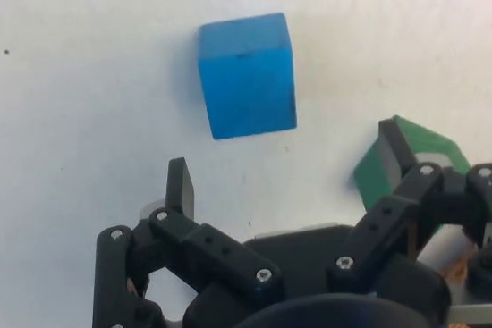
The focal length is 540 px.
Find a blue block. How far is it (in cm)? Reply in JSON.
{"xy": [244, 57], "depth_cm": 28.0}
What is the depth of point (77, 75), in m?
0.344
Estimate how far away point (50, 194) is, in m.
0.403
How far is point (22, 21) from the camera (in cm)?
32.4
